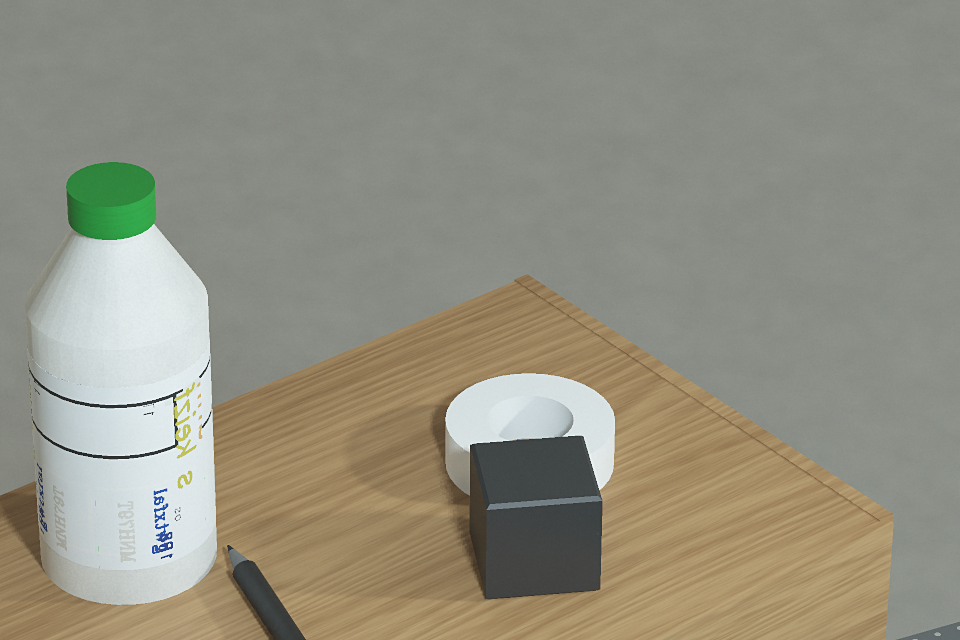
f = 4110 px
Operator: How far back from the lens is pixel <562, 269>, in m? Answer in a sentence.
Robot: Relative to the camera, pixel <562, 269> sits at a depth of 3.93 m.
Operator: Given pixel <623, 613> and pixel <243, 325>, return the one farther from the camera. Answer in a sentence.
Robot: Looking at pixel <623, 613> and pixel <243, 325>, the one further back is pixel <243, 325>.
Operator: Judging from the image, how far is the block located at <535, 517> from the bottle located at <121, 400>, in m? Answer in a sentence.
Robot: The real-world distance between the block located at <535, 517> and the bottle located at <121, 400> is approximately 0.15 m.
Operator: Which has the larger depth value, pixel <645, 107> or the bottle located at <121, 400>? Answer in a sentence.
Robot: As for pixel <645, 107> and the bottle located at <121, 400>, the farther away is pixel <645, 107>.
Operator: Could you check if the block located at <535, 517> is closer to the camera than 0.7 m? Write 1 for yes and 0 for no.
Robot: 0
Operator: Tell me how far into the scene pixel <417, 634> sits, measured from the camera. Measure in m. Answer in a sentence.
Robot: From the lens, pixel <417, 634> is about 1.43 m away.
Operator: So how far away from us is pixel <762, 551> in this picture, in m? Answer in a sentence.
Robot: Along the camera's viewing axis, pixel <762, 551> is 1.47 m out.
